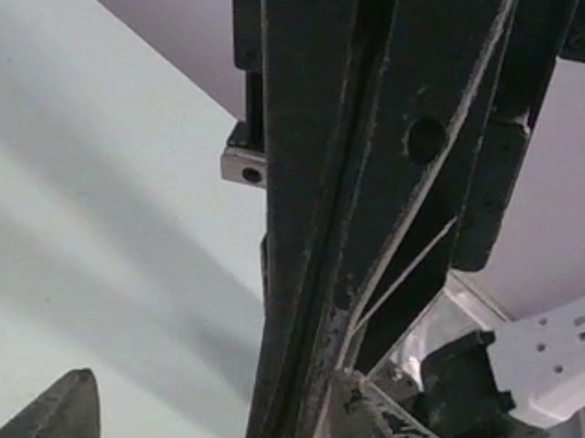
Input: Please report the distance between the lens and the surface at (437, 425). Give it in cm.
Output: Close to 55.4 cm.
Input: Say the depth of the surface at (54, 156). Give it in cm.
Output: About 57.1 cm from the camera.
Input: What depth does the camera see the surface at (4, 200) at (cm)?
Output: Depth: 51.6 cm.
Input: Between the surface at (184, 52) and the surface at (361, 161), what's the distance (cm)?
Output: Around 65.3 cm.
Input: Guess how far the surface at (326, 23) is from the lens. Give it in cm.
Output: Close to 16.0 cm.
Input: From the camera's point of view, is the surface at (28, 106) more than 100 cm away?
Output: No.
